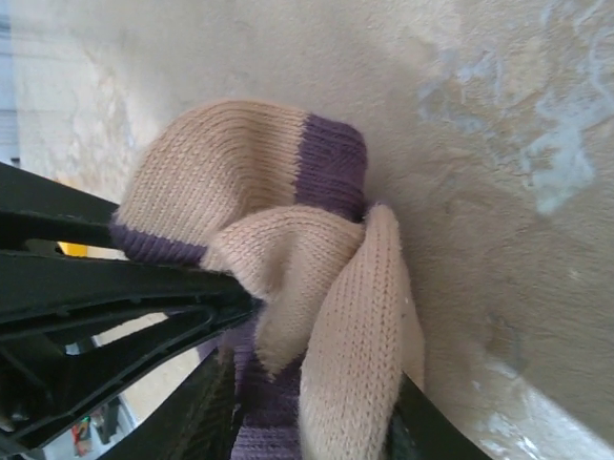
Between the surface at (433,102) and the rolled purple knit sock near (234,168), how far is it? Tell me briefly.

approx 5.0 cm

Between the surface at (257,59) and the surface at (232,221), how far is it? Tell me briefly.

approx 7.8 cm

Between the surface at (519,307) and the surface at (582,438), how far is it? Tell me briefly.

approx 2.9 cm

